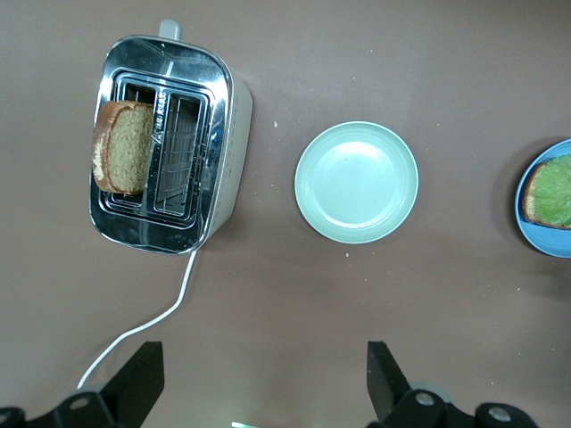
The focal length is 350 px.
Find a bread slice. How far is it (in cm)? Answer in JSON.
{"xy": [123, 125], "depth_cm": 36.9}
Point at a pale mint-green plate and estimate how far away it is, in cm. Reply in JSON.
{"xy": [358, 171], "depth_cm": 56.9}
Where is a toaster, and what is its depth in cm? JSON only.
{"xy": [201, 102], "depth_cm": 38.5}
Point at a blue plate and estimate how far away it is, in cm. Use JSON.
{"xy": [551, 241], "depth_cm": 57.8}
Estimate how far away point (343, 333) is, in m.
0.638
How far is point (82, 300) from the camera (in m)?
0.641
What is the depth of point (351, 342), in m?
0.642
